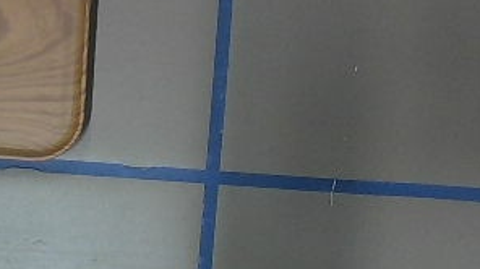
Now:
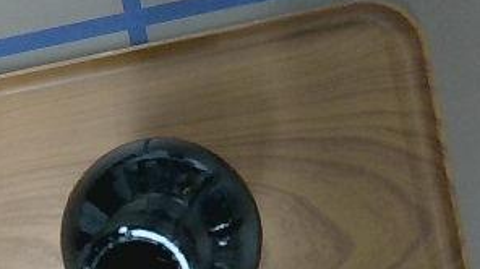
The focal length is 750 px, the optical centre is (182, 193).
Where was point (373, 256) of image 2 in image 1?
[22, 42]
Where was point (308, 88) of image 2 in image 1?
out of view
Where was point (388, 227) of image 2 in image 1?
[39, 23]
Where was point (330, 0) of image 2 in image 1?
out of view
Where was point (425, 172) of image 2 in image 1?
out of view
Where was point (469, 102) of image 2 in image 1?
out of view
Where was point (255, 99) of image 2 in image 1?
out of view
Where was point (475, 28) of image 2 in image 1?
out of view
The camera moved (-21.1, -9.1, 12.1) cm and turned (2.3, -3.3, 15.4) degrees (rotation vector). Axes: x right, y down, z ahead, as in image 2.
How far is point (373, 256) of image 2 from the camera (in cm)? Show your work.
In image 1: (22, 42)
Lens distortion: small
Corrected for the turn = (22, 42) rotated by (-2.3, 3.3, -15.4) degrees = (37, 116)
Parallax in x = 37 - 373 = -336 px
Pixels from centre = 37 - 182 = -145 px
Depth = (focal length * move right - pixels from centre * move ahead) / parallax = (750 * (-21.1) - (-145) * 12.1) / (-336) = (-15825 - (-1754.5)) / (-336) = -14070.5 / (-336) = 41.9 cm
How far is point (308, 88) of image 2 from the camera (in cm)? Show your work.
In image 1: out of view, so can't triangulate
Depth ~ 41.9 cm
